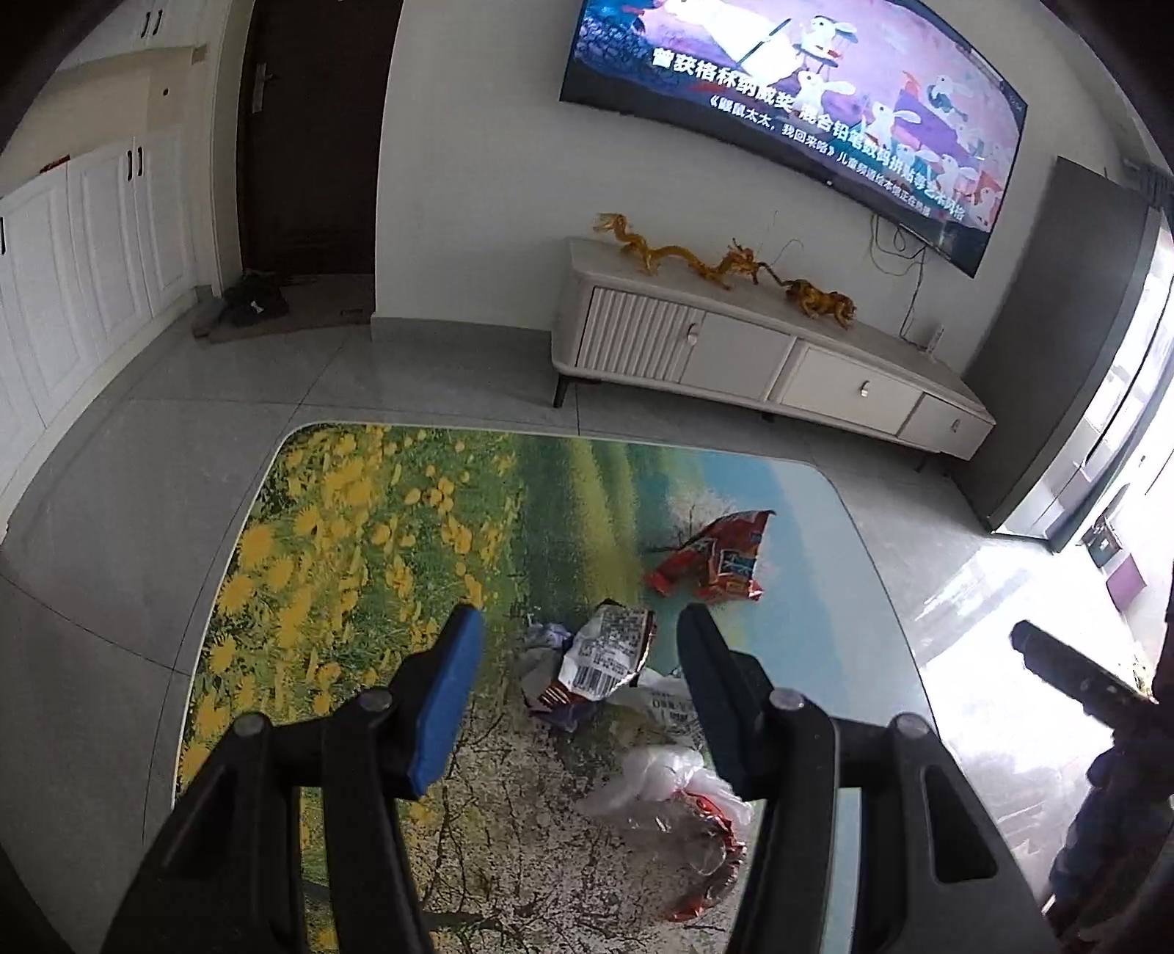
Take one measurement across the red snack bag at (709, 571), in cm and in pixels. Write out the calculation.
Physical size ≈ 5.8 cm
Endpoints: (708, 524), (711, 601)
Size in pixels = sqrt((711 - 708)^2 + (601 - 524)^2) = 77 px
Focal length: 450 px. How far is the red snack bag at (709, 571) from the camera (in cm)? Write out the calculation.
Depth = focal length * physical size / size in pixels = 450 * 5.8 / 77 = 33.9 cm
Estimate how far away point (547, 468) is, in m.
0.395
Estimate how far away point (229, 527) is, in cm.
77.8
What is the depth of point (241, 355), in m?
1.181
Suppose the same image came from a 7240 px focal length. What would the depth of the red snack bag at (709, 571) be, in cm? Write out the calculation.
Depth = focal length * physical size / size in pixels = 7240 * 5.8 / 77 = 545.4 cm
